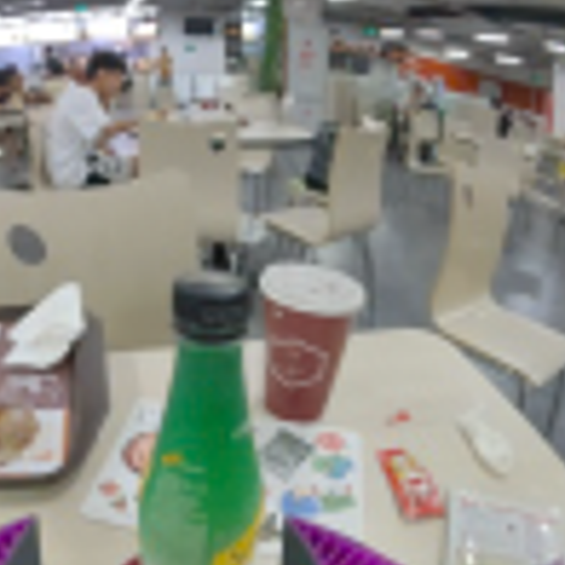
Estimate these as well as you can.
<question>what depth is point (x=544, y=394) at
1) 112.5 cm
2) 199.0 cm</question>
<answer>2)</answer>
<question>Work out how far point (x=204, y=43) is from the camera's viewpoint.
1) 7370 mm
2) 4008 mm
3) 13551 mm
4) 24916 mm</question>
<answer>1)</answer>
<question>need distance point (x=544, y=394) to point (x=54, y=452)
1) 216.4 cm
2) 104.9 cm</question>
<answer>1)</answer>
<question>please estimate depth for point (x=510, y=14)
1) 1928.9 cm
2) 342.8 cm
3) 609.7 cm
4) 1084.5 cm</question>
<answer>3)</answer>
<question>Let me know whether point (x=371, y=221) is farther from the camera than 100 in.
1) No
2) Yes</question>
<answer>1)</answer>
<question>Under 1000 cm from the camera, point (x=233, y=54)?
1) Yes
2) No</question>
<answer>1)</answer>
